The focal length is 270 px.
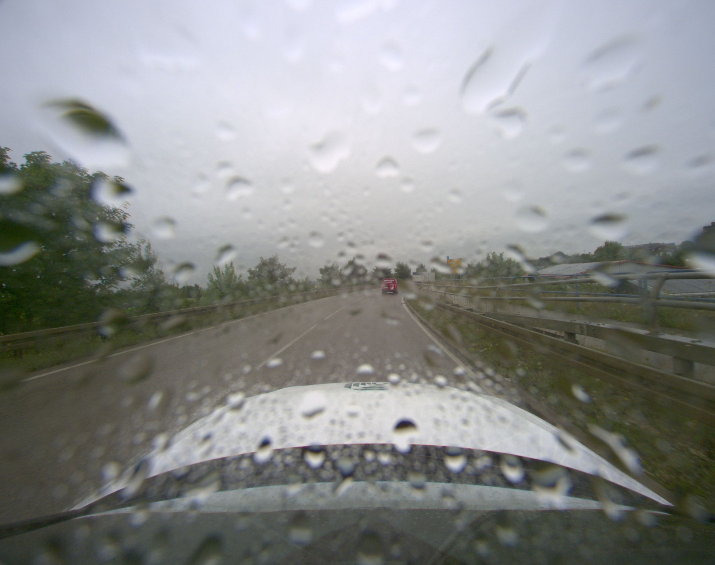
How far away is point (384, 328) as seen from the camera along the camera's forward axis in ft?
28.7

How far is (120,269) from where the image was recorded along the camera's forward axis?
9.80 metres

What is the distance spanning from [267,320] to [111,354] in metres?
5.48

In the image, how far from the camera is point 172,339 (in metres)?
7.65

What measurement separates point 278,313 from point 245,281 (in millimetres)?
10128

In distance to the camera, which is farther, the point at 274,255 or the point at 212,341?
the point at 274,255

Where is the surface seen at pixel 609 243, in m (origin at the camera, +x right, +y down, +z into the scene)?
(62.04, -9.18, 67.18)

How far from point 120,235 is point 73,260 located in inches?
66.1

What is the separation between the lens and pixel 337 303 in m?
18.8

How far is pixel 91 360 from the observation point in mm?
5688

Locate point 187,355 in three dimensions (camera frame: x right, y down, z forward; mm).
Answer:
(-3758, 1587, 5753)

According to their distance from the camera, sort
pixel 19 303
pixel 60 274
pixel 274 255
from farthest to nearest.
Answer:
pixel 274 255 > pixel 60 274 > pixel 19 303

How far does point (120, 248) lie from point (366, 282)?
48.4 m

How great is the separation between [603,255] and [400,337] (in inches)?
3364

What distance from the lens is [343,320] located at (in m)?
10.7

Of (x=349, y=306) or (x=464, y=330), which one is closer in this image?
(x=464, y=330)

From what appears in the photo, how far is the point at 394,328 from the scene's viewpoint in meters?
8.84

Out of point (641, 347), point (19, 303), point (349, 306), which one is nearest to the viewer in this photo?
point (641, 347)

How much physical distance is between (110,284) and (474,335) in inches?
514

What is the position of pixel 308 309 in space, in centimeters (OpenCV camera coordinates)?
(-312, 161, 1539)

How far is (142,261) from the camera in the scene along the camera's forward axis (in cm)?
1406

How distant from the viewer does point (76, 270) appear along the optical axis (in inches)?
313

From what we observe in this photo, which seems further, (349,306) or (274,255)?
(274,255)
